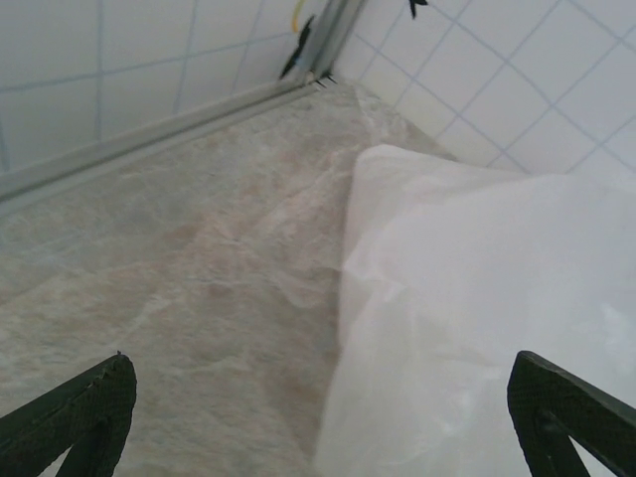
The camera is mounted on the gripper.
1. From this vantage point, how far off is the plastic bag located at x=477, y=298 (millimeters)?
303 millimeters
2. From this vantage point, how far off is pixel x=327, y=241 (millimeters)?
306 millimeters
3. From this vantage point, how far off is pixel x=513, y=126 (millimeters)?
462 millimeters
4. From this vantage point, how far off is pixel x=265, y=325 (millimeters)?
239 millimeters
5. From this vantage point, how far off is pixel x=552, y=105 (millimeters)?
432 millimeters
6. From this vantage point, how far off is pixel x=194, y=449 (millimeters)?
183 millimeters
